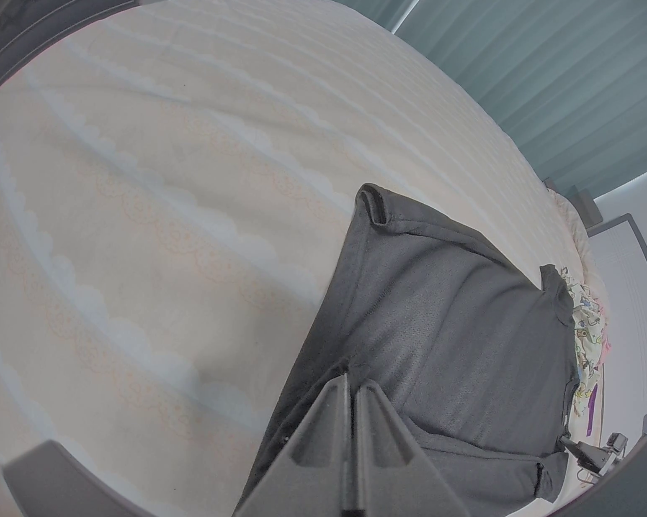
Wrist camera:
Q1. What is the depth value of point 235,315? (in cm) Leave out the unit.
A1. 11.0

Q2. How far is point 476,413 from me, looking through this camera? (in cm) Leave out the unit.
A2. 13.4

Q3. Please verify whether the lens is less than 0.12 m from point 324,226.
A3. no

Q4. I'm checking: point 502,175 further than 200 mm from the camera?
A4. yes

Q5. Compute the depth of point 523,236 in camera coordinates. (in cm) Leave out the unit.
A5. 33.2

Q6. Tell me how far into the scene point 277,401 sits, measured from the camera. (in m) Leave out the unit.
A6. 0.100

